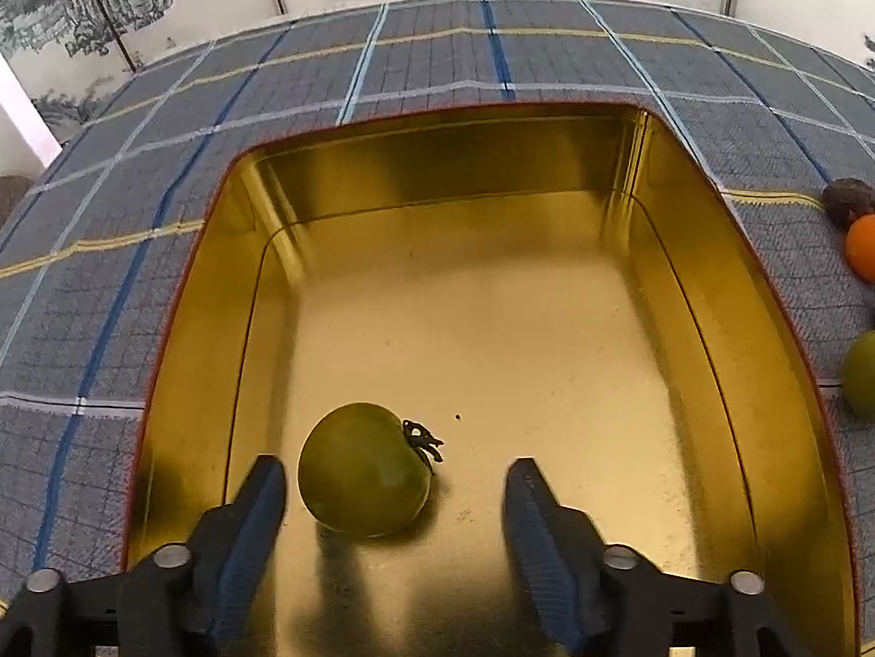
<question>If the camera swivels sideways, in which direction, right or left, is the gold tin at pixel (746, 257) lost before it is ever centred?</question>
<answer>left</answer>
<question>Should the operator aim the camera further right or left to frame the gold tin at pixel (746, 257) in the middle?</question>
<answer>right</answer>
